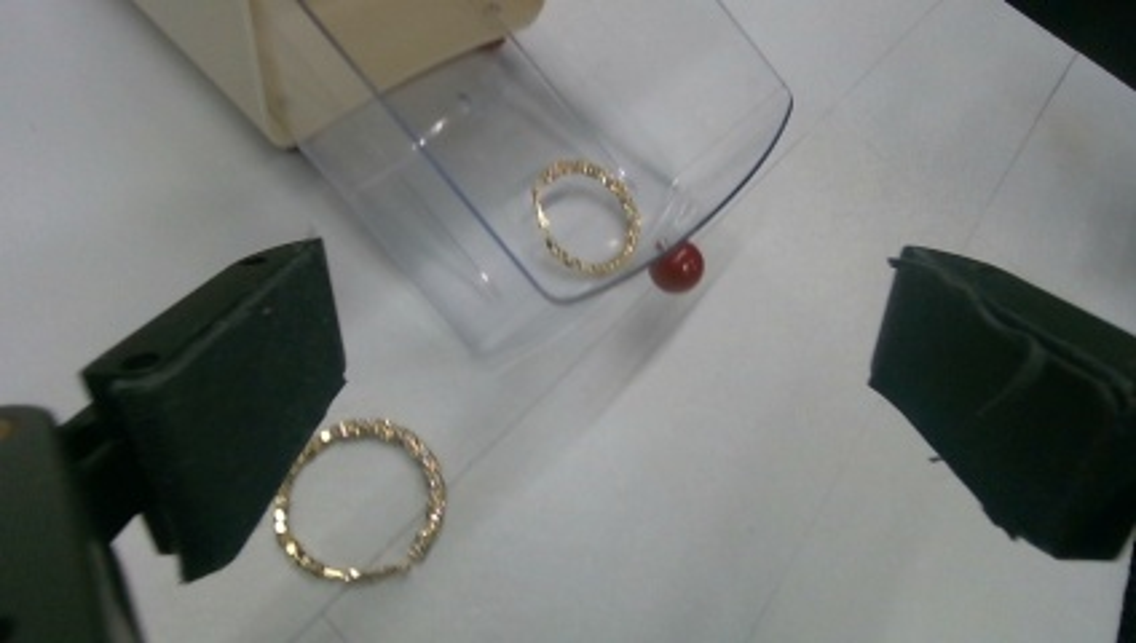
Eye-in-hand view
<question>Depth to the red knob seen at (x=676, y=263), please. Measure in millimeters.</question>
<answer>The depth is 179 mm.</answer>
